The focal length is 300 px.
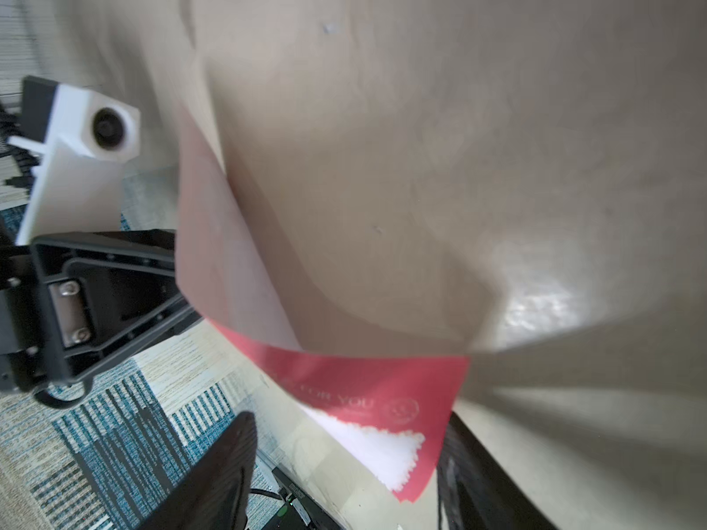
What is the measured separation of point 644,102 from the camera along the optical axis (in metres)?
0.04

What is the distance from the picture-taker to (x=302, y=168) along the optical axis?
0.331ft

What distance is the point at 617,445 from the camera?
72 mm

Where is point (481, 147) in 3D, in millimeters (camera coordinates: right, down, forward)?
(26, -22, 62)

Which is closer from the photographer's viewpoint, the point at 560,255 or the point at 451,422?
the point at 560,255

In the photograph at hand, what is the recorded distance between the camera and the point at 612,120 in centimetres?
4.7

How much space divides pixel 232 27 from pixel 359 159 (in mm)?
62

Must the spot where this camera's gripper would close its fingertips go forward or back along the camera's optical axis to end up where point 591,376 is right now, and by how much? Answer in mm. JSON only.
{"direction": "back", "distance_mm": 26}

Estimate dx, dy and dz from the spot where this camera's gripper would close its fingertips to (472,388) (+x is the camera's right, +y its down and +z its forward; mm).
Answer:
(41, -13, 1)

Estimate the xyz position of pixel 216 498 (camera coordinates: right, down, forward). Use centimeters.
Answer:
(-3.1, 4.9, 6.7)

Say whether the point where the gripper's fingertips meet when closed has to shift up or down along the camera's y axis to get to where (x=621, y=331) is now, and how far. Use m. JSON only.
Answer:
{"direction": "up", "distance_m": 0.037}

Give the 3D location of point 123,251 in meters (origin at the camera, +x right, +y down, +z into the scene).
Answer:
(-0.104, -0.006, 0.132)

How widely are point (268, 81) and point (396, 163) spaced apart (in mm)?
52

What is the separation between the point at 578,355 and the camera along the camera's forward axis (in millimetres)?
69

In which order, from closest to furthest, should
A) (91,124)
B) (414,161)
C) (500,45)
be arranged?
(500,45) → (414,161) → (91,124)

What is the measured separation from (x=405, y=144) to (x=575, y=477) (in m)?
0.10

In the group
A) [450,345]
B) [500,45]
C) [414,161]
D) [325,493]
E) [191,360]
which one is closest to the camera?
[500,45]

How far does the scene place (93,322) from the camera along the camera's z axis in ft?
0.46

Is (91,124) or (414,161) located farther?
(91,124)

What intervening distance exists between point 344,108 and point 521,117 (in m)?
0.04

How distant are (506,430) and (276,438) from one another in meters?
0.37

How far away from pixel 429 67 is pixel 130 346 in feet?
0.52

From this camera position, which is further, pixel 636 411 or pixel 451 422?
pixel 451 422

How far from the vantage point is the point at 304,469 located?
0.34 metres

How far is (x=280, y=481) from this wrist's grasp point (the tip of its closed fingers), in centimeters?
47.4

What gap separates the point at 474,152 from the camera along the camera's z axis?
0.06 metres

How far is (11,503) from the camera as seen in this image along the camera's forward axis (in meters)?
0.47
